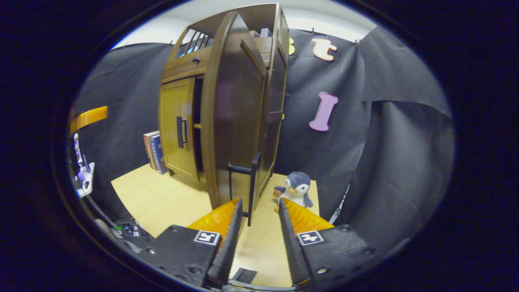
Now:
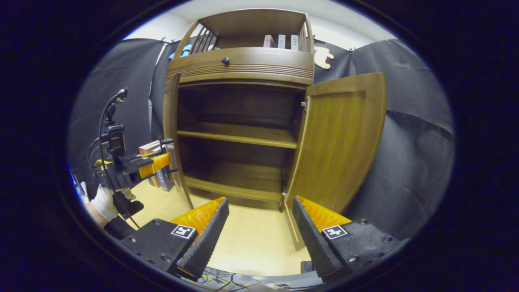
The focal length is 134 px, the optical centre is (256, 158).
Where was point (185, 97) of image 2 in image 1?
hidden
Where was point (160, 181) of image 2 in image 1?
[156, 167]
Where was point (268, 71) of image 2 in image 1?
hidden
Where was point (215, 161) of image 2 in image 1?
hidden
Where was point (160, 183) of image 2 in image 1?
[157, 169]
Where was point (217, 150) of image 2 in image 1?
hidden
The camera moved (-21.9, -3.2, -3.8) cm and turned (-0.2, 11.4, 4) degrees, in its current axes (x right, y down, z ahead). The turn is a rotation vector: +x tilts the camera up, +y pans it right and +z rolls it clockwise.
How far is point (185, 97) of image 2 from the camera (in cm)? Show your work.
In image 1: hidden, so can't triangulate
Depth ≈ 51.7 cm
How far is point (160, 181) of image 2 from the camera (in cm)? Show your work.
In image 1: (156, 167)
Lens distortion: too large to triangulate
Depth ≈ 55.8 cm
